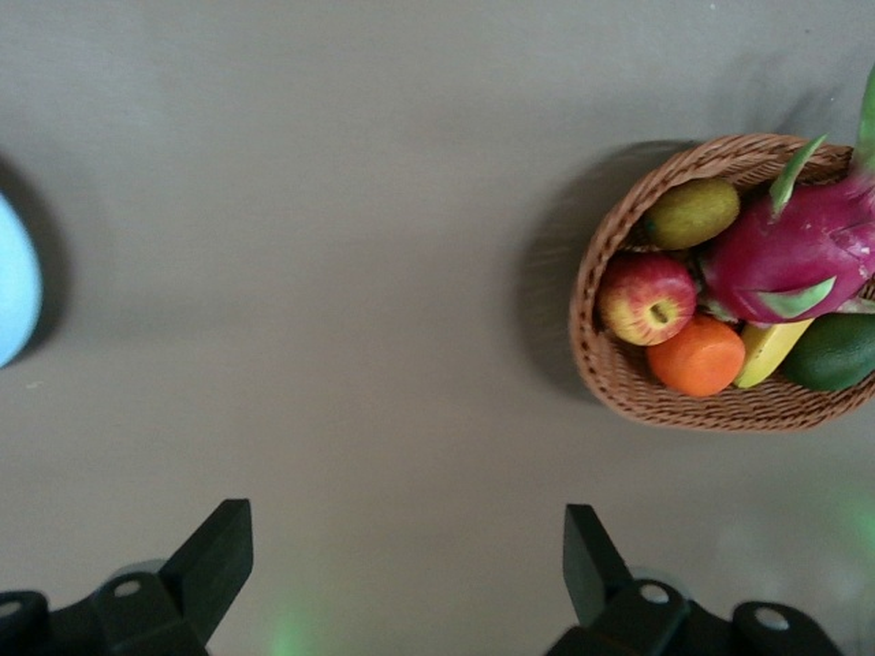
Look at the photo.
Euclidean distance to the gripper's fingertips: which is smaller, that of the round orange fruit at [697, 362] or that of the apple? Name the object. The apple
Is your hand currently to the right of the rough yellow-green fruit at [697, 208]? No
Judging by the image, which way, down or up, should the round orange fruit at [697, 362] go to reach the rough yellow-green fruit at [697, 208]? Up
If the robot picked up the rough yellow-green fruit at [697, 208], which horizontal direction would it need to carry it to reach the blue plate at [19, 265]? Left
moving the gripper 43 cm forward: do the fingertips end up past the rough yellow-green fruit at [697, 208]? Yes
